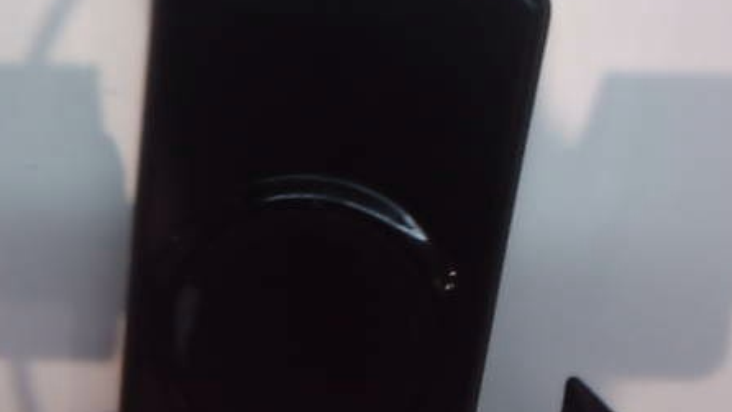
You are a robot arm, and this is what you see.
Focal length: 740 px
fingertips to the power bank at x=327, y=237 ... 42 millimeters
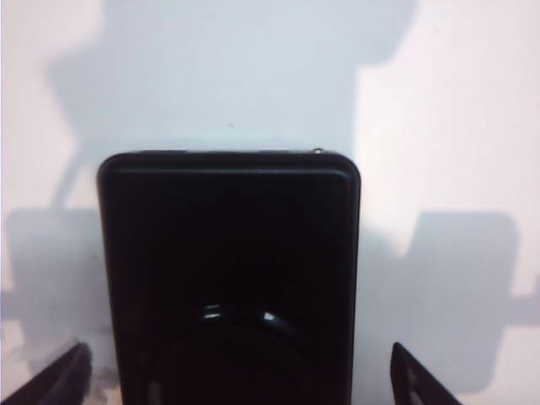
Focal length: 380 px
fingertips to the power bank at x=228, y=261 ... 23 millimeters
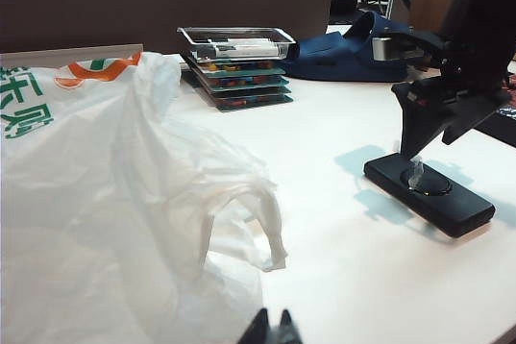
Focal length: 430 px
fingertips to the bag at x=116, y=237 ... 195 millimeters
